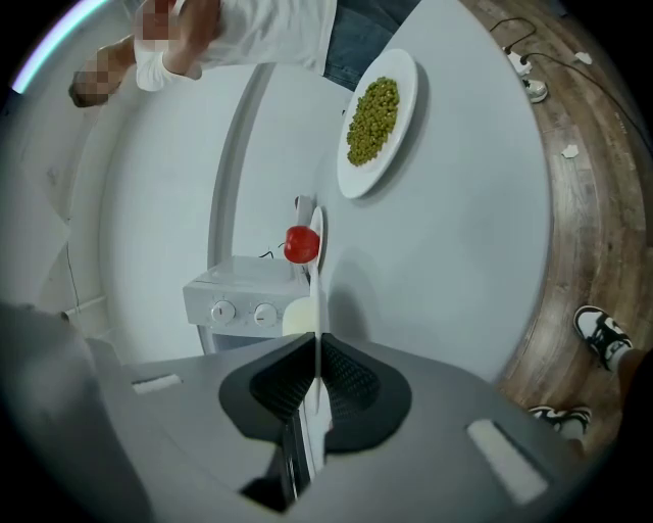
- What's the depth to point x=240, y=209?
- 47.5 inches
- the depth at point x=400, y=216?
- 4.0 inches
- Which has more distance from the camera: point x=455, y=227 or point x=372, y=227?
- point x=372, y=227
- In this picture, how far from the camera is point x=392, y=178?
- 4.4 inches
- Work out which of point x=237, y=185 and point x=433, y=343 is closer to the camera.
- point x=433, y=343
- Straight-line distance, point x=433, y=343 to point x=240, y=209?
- 57.9 inches
